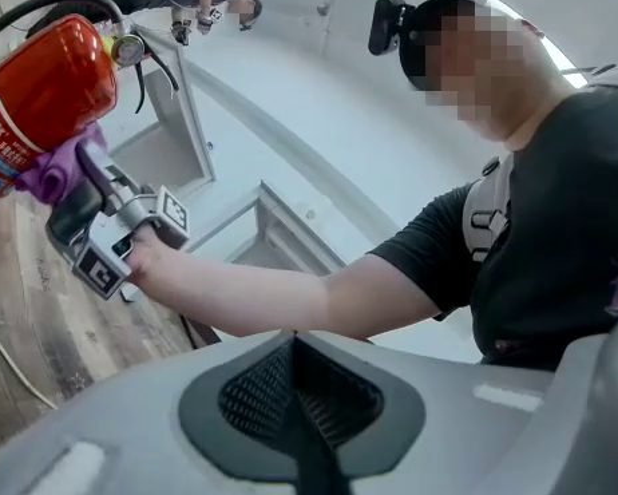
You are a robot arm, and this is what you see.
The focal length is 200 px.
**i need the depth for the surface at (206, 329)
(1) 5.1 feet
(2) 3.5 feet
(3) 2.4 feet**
(2)

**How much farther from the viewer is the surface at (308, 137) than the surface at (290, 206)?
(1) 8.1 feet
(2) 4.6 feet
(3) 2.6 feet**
(3)

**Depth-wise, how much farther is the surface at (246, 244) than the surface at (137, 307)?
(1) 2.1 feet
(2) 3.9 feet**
(1)

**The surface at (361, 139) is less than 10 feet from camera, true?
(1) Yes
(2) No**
(1)

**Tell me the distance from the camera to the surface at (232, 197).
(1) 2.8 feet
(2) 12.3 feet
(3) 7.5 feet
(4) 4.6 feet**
(4)

